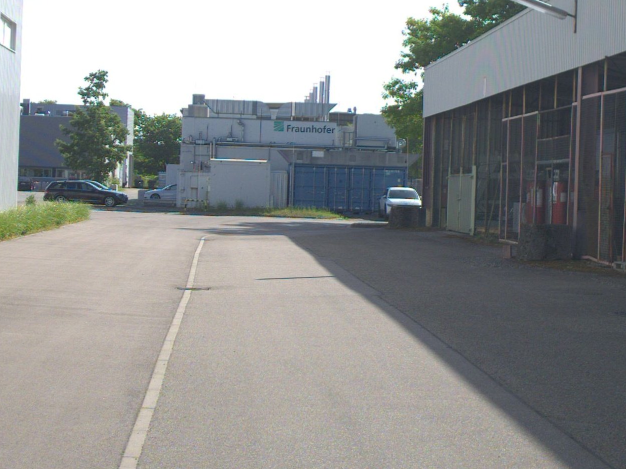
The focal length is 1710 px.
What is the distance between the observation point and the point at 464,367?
552 inches

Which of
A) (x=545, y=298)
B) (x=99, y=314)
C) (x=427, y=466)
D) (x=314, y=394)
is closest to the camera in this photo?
(x=427, y=466)

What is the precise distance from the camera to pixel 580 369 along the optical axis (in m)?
14.1

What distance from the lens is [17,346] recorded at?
1488cm

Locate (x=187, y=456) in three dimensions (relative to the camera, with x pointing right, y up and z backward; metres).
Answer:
(-0.70, -1.24, -9.60)

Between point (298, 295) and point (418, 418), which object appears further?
point (298, 295)

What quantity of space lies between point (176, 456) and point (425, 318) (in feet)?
31.8

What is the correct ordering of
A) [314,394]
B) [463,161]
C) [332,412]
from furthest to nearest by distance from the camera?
1. [463,161]
2. [314,394]
3. [332,412]

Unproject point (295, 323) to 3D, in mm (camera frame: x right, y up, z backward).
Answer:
(-191, -955, -18430)

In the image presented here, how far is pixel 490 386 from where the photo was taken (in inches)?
506

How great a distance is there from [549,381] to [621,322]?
19.3 feet

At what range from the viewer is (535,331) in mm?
17587

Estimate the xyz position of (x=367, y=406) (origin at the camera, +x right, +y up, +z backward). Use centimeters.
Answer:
(37, -117, -1173)

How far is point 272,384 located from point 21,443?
3460mm

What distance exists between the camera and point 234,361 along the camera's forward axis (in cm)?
1449

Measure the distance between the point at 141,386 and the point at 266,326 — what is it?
18.4 feet

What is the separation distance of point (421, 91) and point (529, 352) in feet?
183

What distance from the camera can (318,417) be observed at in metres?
11.2

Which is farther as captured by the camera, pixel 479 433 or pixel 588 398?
pixel 588 398

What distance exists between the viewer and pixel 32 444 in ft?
32.0

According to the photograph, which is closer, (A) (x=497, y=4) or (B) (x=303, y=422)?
(B) (x=303, y=422)

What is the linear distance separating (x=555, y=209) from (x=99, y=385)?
1176 inches

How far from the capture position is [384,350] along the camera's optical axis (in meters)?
15.5
